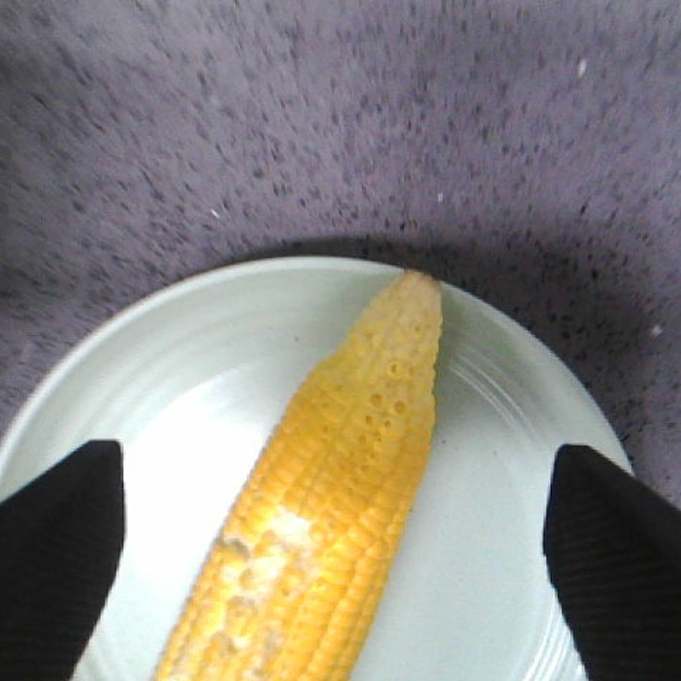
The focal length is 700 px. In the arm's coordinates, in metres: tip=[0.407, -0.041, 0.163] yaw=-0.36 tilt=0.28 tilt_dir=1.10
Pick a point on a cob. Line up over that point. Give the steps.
Cob: at (331, 512)
Spot straight below the gripper: (327, 436)
Gap right in the image: about 0.001 m
Gap up in the image: about -0.018 m
Image right, in the arm's axes = (cos(yaw), sin(yaw)) = (cos(-0.36), sin(-0.36)) = (0.936, -0.352)
Image up, in the arm's axes = (-sin(yaw), cos(yaw)) = (0.352, 0.936)
Move = gap right * image right + gap up * image up = 0.001 * (0.936, -0.352) + (-0.018) * (0.352, 0.936) = (-0.005, -0.017) m
New position = tip + move = (0.407, -0.041) + (-0.005, -0.017) = (0.402, -0.058) m
Distance to move = sqrt((-0.005)^2 + (-0.017)^2) = 0.018 m
Lined up before the move (within 0.02 m)? 0.018 < 0.02, so yes
